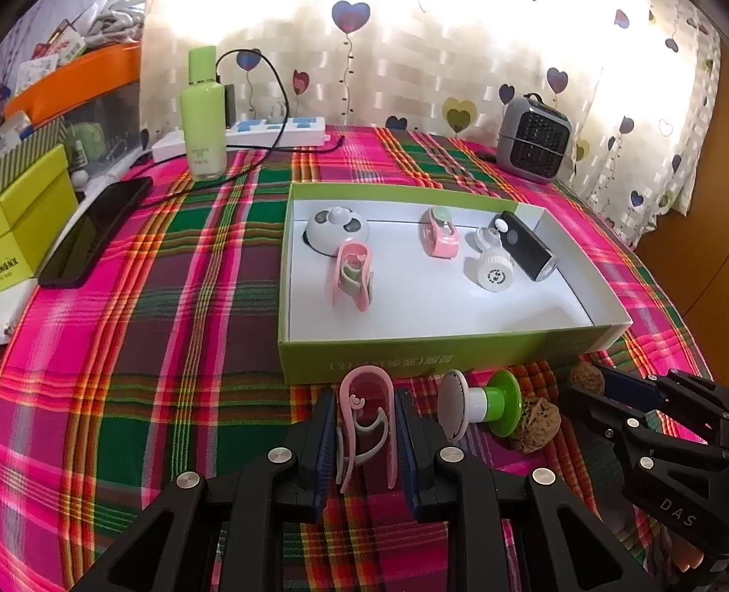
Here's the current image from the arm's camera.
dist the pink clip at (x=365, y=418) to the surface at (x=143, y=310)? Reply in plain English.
I'd say 15.6 centimetres.

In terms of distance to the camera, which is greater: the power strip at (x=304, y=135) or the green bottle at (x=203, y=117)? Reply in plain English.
Probably the power strip.

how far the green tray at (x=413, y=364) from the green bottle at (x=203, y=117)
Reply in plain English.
Somewhere around 29.6 centimetres.

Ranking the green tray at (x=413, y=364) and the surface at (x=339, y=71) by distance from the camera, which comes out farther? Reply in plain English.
Farther: the surface at (x=339, y=71)

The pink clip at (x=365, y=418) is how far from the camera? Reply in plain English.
Somewhere near 11.9 centimetres.

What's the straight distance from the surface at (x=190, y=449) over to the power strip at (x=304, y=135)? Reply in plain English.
Around 37.5 centimetres.

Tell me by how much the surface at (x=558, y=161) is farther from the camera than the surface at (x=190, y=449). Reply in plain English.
My estimate is 26.6 centimetres.

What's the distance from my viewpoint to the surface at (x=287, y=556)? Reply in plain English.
Around 8.6 centimetres.

